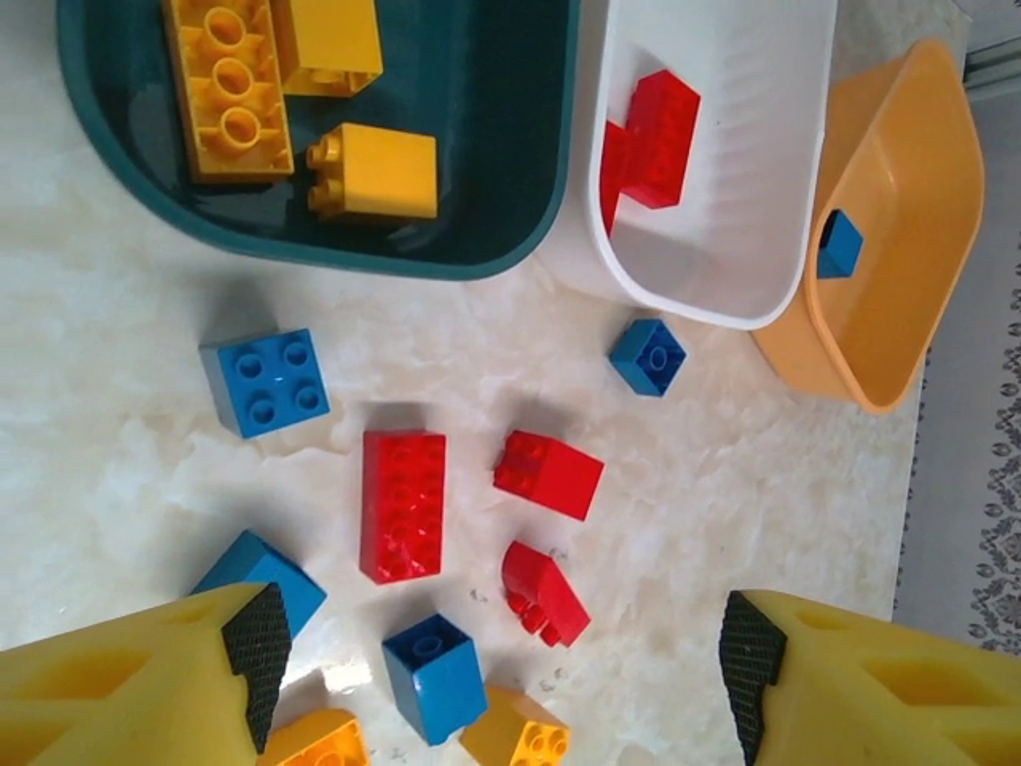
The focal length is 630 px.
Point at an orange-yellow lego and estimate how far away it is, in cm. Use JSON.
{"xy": [220, 39], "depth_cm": 21.1}
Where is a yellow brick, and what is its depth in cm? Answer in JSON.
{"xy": [327, 39], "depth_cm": 21.9}
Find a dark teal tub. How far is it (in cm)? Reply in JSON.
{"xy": [480, 71], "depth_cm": 28.2}
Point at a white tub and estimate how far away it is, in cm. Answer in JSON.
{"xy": [718, 259], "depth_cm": 37.8}
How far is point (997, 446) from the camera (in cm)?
61.0
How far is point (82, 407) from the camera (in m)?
0.22
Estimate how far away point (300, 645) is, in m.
0.27
